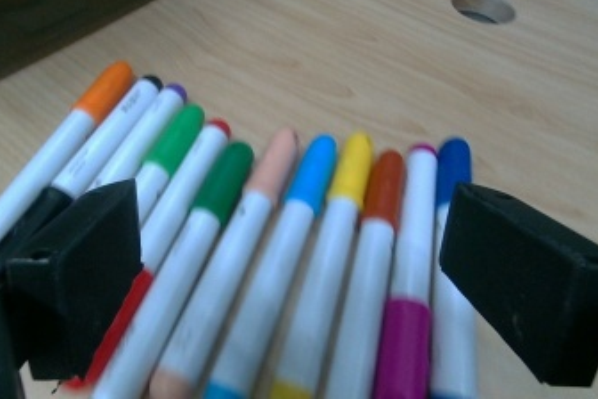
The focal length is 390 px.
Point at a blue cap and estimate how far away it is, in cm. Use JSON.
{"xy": [314, 173], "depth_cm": 18.5}
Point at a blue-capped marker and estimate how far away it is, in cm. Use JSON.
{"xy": [248, 339], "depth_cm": 13.9}
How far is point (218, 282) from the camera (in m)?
0.152
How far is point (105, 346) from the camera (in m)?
0.136
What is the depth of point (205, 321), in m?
0.142
